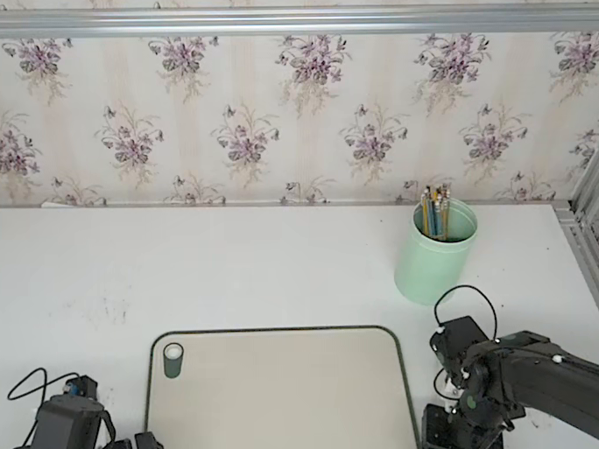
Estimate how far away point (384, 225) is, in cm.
121.4
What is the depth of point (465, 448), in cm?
80.3
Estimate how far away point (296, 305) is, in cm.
110.7
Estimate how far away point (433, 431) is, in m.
0.825
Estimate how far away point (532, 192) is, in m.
1.270
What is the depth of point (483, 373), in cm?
69.7
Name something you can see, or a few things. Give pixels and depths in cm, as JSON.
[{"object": "beige green-rimmed cutting board", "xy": [271, 414], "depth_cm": 94.5}, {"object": "mint green pencil cup", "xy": [436, 250], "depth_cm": 98.8}, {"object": "coloured pencils bundle", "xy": [434, 202], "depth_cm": 99.5}]
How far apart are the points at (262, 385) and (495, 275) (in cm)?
46.8
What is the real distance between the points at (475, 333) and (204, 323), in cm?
45.1
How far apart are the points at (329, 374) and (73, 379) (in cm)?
40.0
